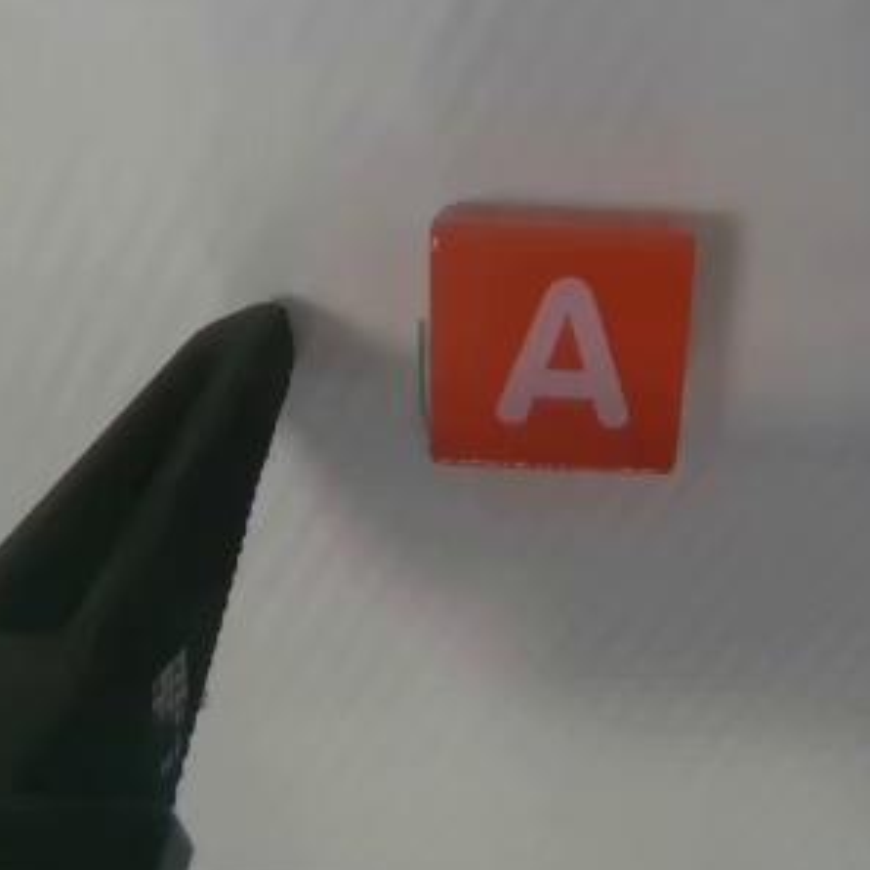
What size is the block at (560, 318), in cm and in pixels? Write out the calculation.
Physical size ≈ 3.1 cm
Opposite edges: (555, 468), (564, 210)
Size in the image = sqrt((564 - 555)^2 + (468 - 210)^2) = 258 px
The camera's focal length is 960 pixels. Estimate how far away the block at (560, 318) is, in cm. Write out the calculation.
Distance = focal length * physical size / size in the image = 960 * 3.1 / 258 = 11.5 cm
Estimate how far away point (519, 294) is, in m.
0.108
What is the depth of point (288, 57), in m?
0.114
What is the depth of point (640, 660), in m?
0.143
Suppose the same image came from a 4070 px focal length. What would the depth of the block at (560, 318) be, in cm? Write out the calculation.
Distance = focal length * physical size / size in the image = 4070 * 3.1 / 258 = 48.9 cm
